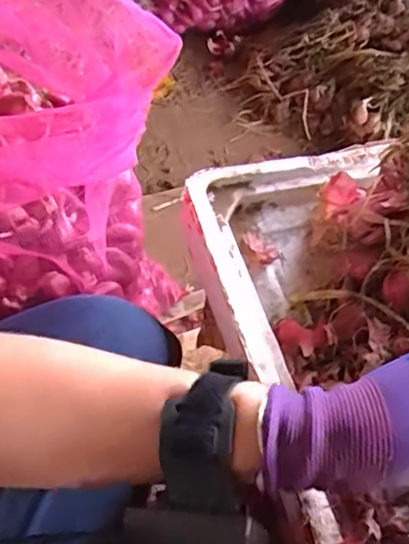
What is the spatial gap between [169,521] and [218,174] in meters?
0.278

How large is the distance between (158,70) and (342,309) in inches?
8.52

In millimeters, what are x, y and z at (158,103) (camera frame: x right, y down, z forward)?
(-90, -333, 1158)

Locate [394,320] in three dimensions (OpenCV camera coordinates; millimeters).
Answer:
(136, 34, 421)

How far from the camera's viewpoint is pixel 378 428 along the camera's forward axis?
0.273m

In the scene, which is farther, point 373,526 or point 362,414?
point 373,526

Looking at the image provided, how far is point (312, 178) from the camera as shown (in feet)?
1.707

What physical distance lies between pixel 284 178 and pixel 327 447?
0.954 ft

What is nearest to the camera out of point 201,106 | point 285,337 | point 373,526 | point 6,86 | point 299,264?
point 373,526

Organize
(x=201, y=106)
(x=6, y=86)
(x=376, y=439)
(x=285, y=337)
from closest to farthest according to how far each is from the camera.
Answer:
(x=376, y=439) → (x=285, y=337) → (x=6, y=86) → (x=201, y=106)

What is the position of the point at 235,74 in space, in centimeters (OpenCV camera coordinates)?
(6.5, -41.3, 121.0)

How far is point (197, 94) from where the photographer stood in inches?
47.70

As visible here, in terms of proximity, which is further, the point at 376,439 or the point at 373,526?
the point at 373,526

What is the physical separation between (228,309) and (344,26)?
3.082 ft

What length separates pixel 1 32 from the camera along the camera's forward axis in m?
0.525

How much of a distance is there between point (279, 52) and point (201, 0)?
0.215 metres

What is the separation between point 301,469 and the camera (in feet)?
0.933

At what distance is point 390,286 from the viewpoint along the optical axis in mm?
442

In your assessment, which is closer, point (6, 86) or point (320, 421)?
point (320, 421)

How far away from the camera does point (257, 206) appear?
20.05 inches

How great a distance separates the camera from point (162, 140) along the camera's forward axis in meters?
1.099

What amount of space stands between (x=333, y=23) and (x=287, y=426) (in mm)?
1073

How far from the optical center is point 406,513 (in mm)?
359
